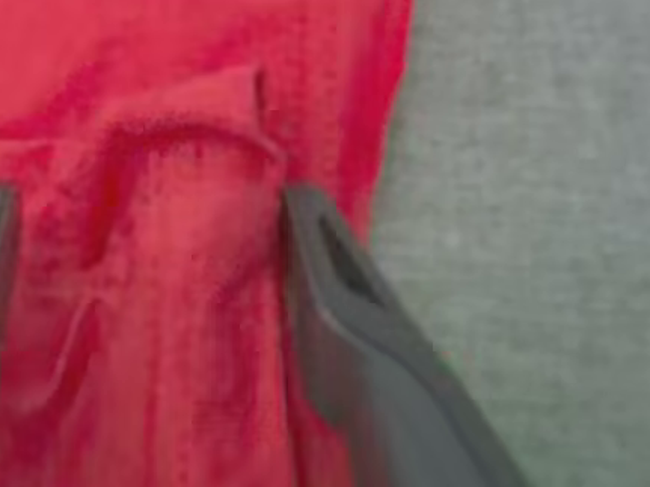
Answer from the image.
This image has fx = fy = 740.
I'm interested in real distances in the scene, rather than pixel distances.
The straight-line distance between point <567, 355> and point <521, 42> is 2.0 inches.
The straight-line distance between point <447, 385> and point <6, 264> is 2.1 inches.
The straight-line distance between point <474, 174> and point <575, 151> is 0.6 inches.
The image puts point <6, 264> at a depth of 3.5 inches.
